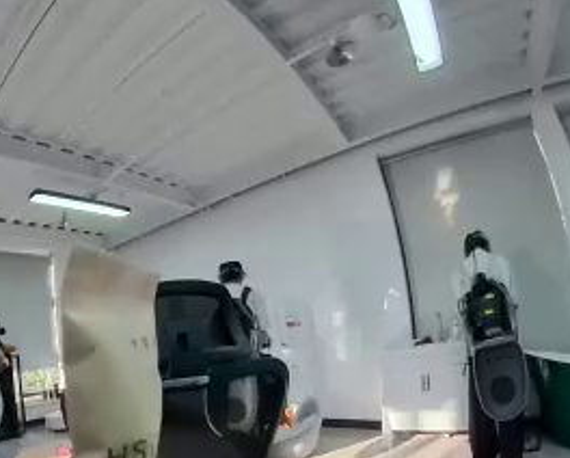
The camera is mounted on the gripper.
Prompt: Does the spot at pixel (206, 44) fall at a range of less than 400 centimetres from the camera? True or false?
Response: True

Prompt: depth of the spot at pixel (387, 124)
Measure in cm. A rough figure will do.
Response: About 344 centimetres.

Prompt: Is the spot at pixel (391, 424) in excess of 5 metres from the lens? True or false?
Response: False

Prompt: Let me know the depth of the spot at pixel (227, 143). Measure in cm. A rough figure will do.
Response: Depth: 334 centimetres.

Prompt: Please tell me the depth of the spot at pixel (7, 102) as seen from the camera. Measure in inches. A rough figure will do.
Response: About 71 inches.

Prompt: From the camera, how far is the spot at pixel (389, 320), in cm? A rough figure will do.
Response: It's 322 centimetres away.

